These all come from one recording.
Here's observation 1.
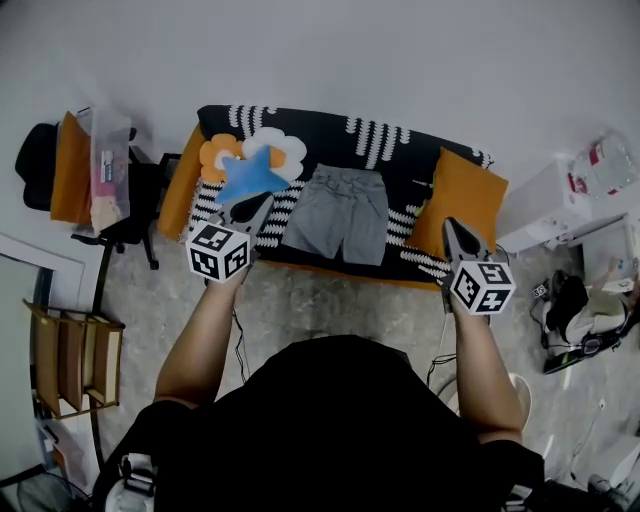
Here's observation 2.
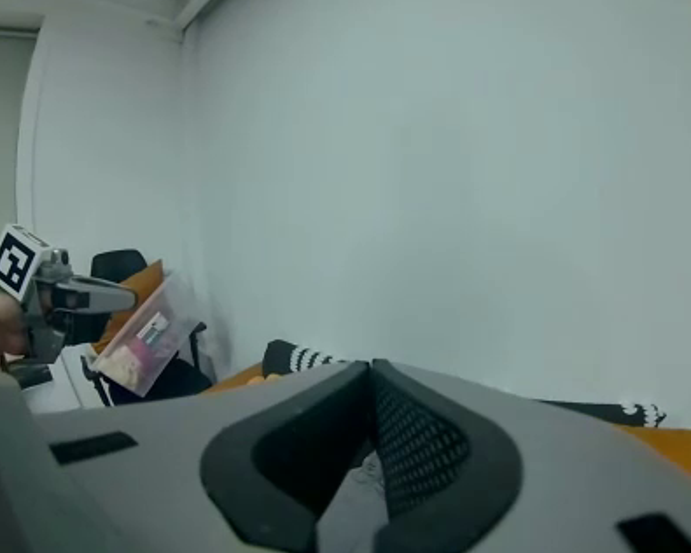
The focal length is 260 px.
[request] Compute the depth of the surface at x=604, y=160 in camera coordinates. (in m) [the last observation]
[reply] 0.45 m
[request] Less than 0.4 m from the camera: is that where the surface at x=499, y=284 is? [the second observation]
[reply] no
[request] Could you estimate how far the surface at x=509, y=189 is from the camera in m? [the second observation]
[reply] 0.62 m
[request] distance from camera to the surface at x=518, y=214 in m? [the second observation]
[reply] 0.62 m
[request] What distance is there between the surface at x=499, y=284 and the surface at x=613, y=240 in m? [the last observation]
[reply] 0.34 m
